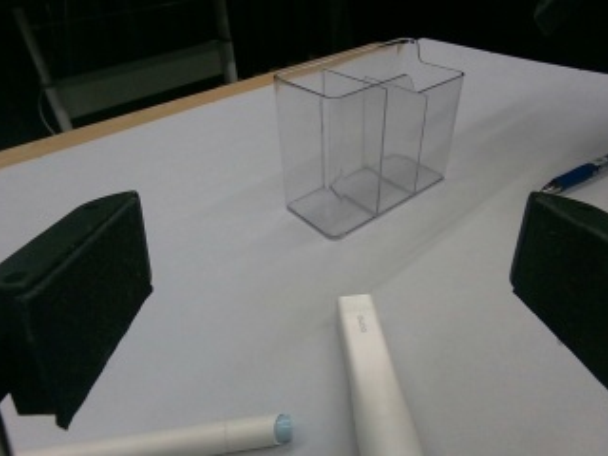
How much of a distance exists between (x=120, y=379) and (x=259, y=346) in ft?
0.238

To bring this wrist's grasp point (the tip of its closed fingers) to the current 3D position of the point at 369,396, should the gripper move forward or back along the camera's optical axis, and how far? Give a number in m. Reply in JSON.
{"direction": "forward", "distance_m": 0.066}

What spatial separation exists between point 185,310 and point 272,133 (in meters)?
0.251

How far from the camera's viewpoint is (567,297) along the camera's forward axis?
8.0 centimetres

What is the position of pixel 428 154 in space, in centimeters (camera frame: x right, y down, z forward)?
(9.5, -5.6, 31.5)

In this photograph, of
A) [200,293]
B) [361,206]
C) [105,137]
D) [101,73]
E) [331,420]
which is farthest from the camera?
[101,73]

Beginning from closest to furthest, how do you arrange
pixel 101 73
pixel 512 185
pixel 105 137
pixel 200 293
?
1. pixel 200 293
2. pixel 512 185
3. pixel 105 137
4. pixel 101 73

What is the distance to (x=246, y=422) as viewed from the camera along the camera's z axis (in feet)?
0.586

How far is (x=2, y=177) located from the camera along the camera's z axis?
38.8cm

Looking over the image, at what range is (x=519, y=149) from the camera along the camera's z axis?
38.9 cm

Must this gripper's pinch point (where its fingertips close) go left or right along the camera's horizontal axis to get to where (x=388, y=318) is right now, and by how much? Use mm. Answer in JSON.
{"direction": "right", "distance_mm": 44}

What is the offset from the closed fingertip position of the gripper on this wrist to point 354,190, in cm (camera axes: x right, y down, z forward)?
(2.9, -2.0, 16.9)

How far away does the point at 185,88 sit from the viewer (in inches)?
71.61

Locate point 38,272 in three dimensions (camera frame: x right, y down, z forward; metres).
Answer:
(-0.040, 0.007, 0.061)

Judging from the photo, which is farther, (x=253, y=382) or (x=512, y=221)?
(x=512, y=221)

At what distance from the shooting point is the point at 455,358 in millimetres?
212

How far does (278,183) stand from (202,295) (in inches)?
5.40

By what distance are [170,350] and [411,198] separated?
0.211 m

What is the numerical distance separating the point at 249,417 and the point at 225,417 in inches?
0.45

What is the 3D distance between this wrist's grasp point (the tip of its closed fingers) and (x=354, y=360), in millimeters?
106

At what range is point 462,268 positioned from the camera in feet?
0.867

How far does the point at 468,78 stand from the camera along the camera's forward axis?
531 mm

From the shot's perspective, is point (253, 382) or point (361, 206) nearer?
point (253, 382)

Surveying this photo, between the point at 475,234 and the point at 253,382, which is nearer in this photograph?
the point at 253,382

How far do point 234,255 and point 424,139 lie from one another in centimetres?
16.0

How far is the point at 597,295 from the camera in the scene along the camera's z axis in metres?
0.072

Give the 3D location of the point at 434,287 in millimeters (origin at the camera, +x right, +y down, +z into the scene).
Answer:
(80, 37, 252)
